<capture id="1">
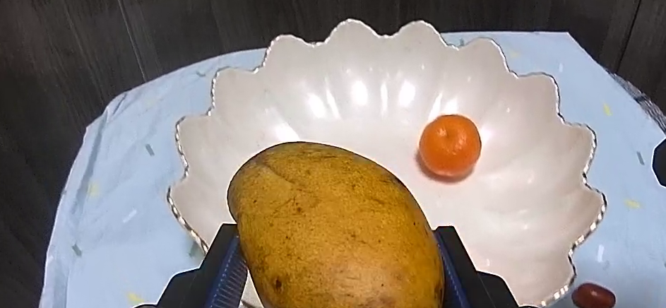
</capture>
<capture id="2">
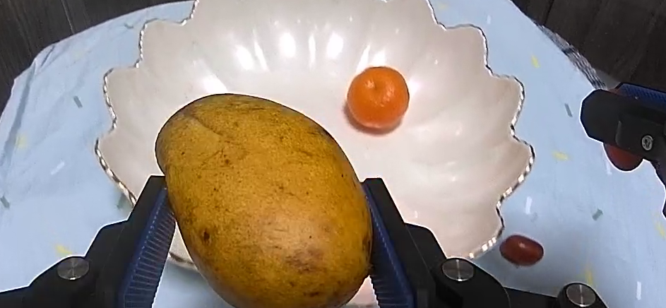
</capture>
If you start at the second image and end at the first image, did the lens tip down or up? up
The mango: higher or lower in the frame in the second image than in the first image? higher
